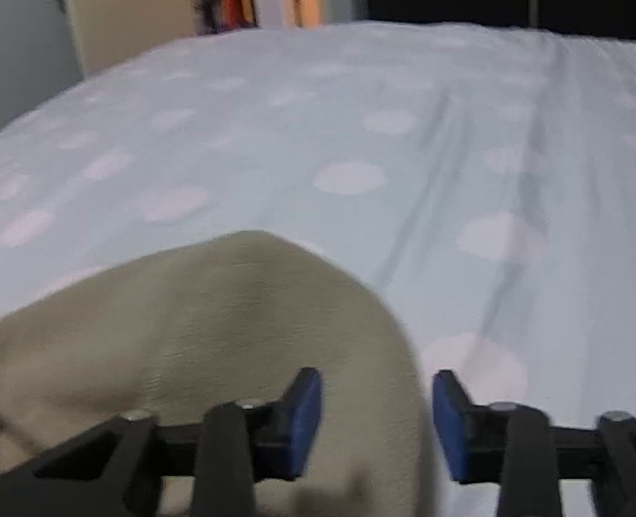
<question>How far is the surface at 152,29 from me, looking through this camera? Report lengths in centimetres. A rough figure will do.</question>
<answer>234 cm.</answer>
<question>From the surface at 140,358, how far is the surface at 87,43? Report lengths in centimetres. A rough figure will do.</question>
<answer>215 cm.</answer>
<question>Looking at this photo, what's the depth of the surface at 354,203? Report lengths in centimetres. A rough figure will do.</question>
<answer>51 cm.</answer>
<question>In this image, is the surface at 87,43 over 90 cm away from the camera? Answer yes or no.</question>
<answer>Yes.</answer>
